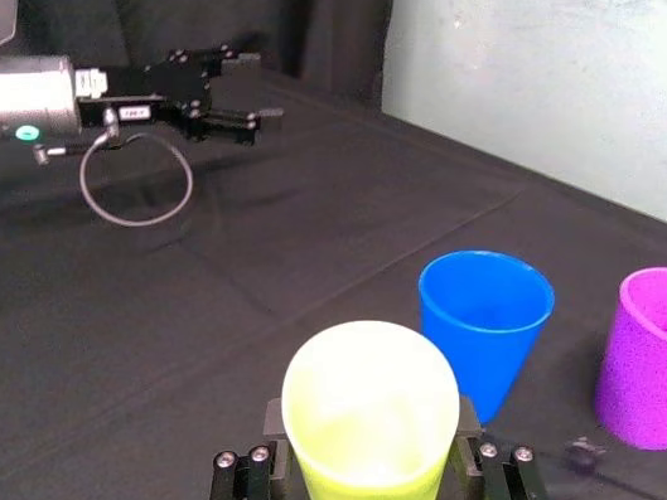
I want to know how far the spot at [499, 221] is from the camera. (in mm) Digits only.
451
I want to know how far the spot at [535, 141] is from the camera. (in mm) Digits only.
809
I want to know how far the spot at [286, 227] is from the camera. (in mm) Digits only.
444
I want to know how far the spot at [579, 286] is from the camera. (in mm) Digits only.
373
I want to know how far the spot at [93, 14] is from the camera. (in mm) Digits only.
747
